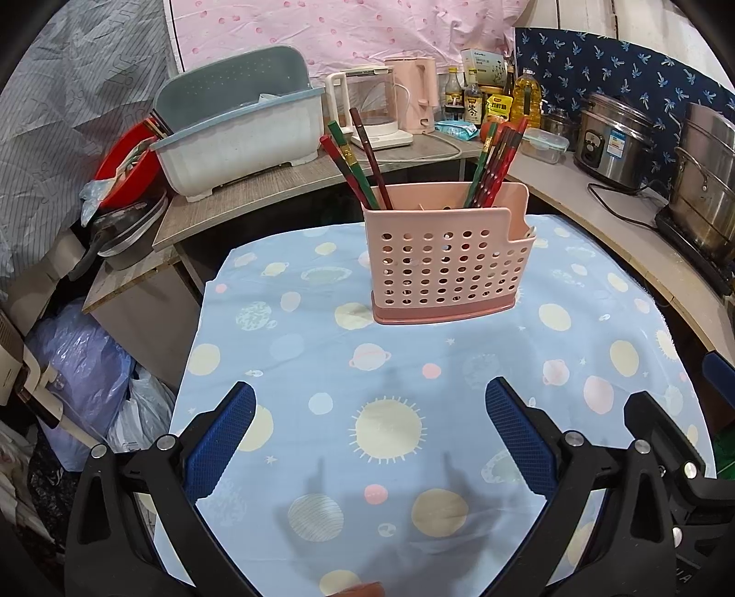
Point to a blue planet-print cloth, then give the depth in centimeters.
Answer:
[321, 358], 30.3 centimeters

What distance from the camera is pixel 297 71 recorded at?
0.524 m

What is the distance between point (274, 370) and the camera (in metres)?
0.294

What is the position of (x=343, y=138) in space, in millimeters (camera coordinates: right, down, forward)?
(-18, -119, 186)

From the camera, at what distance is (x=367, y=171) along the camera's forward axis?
543 mm

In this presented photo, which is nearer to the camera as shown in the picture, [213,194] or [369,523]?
[369,523]

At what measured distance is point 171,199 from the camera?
597mm

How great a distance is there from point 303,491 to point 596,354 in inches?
14.10

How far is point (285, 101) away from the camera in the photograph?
453 millimetres

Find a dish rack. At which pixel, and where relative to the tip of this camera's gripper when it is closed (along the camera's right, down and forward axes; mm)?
[243, 128], offset (-255, -381, 332)

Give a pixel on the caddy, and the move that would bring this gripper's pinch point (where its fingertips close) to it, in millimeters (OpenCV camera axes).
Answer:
[445,261], offset (77, -71, 140)

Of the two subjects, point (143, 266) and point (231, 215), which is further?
point (143, 266)

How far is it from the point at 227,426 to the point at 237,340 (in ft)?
0.894

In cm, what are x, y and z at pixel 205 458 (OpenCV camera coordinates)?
(-4.9, 4.9, 6.5)

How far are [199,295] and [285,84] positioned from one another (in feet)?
1.967

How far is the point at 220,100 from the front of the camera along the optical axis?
1.805ft

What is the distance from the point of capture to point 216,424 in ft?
0.250

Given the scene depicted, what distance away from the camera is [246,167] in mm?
539

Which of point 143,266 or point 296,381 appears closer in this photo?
point 296,381

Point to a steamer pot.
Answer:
(708,183)

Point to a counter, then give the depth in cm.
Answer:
[597,215], 42.6 cm

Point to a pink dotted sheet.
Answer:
(348, 27)

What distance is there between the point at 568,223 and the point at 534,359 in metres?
0.379
